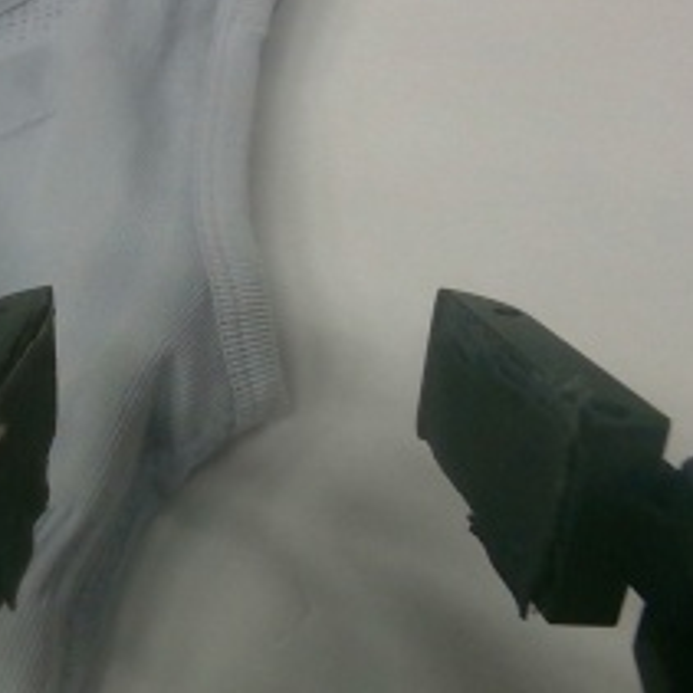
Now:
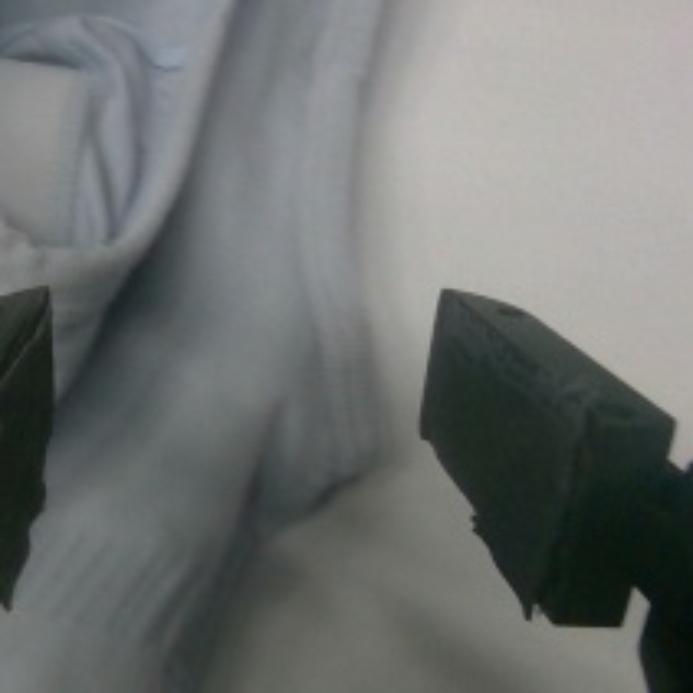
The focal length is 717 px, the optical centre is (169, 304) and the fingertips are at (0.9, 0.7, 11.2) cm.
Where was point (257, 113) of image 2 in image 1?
[155, 76]
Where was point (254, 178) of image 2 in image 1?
[151, 143]
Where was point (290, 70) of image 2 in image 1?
[189, 32]
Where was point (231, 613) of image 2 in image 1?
[135, 568]
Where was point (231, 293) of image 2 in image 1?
[122, 251]
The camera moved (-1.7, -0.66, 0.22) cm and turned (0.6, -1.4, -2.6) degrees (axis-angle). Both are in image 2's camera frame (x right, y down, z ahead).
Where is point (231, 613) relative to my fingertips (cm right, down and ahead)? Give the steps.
Same point in image 1: (135, 568)
Lens distortion: small
Without the rotation = (135, 568) rotated by (-0.6, 1.4, 2.6) degrees = (140, 575)
Parallax in x = 140 − 231 = -91 px
Pixels from centre = 140 − 169 = -29 px
Depth = (focal length × move right − pixels from centre × move ahead) ÷ parallax = (717 × (-1.7) − (-29) × 0.22) ÷ (-91) = (-1218.9 − (-6.38)) ÷ (-91) = -1212.52 ÷ (-91) = 13.3 cm
Right of the camera = (x − centre x) × depth ÷ focal length = (231 − 169) × 13.3 ÷ 717 = 1.2 cm
Down from the camera = (y − centre y) × depth ÷ focal length = (613 − 304) × 13.3 ÷ 717 = 5.7 cm
From the fingertips = (right, down, depth) − fingertips = (1.2, 5.7, 13.3) − (0.9, 0.7, 11.2) = (0.3, 5.0, 2.1) cm
Between the fingers? no
